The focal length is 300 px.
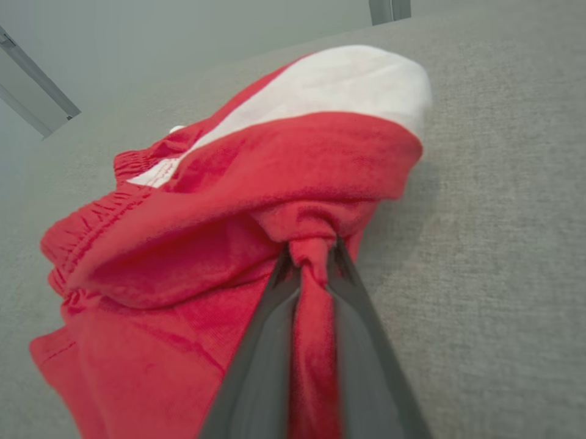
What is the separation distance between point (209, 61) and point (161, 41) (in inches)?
4.75

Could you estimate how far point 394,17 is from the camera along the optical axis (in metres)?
0.547

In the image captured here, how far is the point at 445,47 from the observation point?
0.664 feet

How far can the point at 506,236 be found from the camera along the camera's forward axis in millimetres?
109

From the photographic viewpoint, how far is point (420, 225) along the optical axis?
0.125 meters

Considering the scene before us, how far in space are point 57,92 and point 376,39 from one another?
1.099 meters

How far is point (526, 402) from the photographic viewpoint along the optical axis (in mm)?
82

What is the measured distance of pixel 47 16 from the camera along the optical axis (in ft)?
2.420

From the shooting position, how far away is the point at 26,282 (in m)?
0.220

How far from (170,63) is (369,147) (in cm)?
83.3

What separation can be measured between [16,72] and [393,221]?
120.0 centimetres

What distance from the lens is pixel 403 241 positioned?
124 mm

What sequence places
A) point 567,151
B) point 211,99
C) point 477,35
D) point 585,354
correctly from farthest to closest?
point 211,99 → point 477,35 → point 567,151 → point 585,354

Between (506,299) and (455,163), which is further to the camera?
(455,163)

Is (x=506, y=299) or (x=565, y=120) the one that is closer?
(x=506, y=299)

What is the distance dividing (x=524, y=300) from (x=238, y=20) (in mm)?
718

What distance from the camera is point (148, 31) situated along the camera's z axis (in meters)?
0.701

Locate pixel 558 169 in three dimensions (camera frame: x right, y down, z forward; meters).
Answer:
(0.108, -0.020, 0.117)

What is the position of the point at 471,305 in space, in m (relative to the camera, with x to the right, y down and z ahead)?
(0.062, 0.030, 0.101)

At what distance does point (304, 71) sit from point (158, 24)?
0.761m

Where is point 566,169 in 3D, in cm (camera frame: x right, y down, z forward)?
(11.0, -2.0, 11.5)

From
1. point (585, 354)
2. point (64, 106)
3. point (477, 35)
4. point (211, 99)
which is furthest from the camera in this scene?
point (64, 106)

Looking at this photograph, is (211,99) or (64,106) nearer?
(211,99)
